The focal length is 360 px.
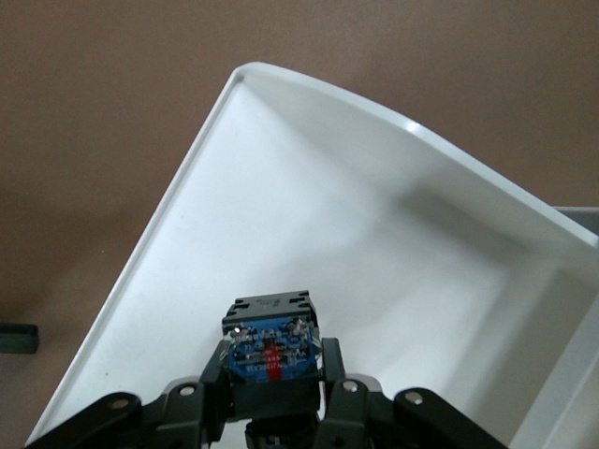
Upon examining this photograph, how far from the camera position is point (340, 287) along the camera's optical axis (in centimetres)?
20.7

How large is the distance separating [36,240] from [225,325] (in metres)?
0.277

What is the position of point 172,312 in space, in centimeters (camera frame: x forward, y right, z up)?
(19.0, -6.8, -4.6)

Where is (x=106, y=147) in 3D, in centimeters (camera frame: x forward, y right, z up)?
(31.5, -17.1, 6.9)

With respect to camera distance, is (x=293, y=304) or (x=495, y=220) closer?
(x=293, y=304)

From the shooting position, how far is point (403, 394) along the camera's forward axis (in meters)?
0.110

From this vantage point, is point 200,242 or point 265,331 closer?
point 265,331

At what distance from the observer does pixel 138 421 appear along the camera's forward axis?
10.7 cm

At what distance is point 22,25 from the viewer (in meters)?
0.299

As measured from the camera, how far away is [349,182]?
19.3cm

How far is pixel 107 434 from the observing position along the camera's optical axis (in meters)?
0.098

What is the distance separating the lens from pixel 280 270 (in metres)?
0.203

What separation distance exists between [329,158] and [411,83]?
0.648 ft

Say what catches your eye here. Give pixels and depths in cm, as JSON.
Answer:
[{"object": "red button", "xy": [271, 351], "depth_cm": 13.1}]

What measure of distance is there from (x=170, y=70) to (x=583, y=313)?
0.337m

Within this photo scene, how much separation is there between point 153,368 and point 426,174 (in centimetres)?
17.0

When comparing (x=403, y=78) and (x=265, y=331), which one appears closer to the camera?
(x=265, y=331)

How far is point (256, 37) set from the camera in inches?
12.53
